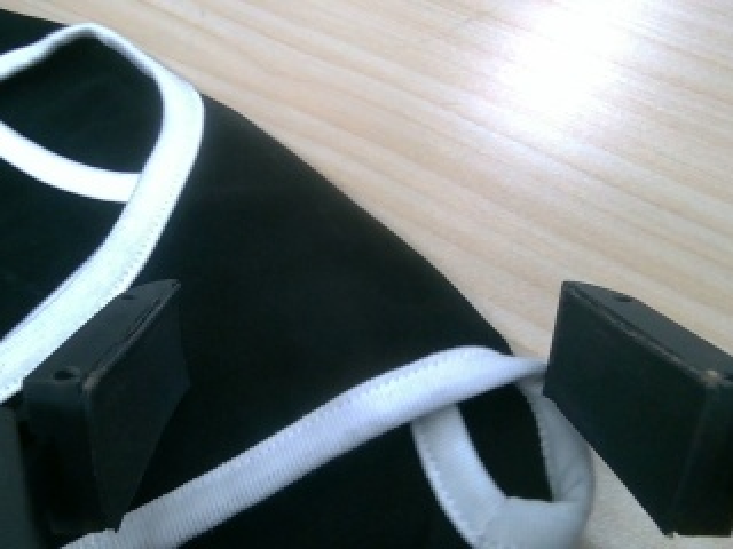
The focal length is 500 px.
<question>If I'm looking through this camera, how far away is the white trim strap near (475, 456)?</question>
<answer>Looks like 3.7 inches.</answer>
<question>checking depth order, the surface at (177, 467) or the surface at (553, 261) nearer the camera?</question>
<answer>The surface at (177, 467).</answer>
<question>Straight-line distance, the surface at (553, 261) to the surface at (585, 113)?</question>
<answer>My estimate is 2.1 inches.</answer>
